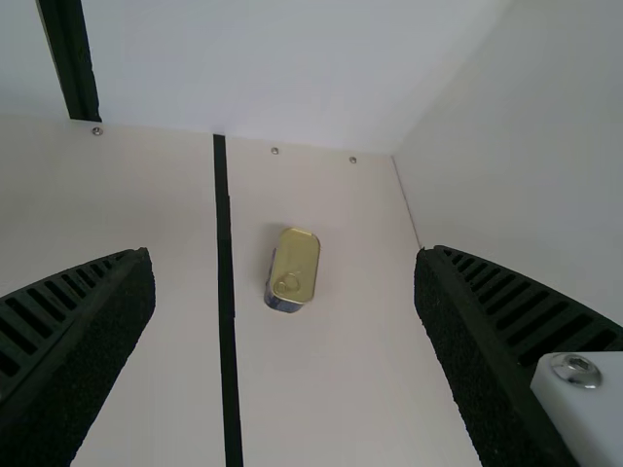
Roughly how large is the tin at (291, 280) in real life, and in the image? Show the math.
Physical size ~ 10.7 cm
Endpoints: (284, 311), (303, 229)
Size in the image = sqrt((303 - 284)**2 + (311 - 229)**2) = 84 px
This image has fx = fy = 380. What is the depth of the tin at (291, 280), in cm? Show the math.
Distance = focal length * physical size / size in the image = 380 * 10.7 / 84 = 48.4 cm
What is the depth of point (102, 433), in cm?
36.8
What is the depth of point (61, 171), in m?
0.487
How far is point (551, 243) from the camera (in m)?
0.421
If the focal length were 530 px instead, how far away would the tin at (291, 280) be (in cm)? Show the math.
Distance = focal length * physical size / size in the image = 530 * 10.7 / 84 = 67.5 cm
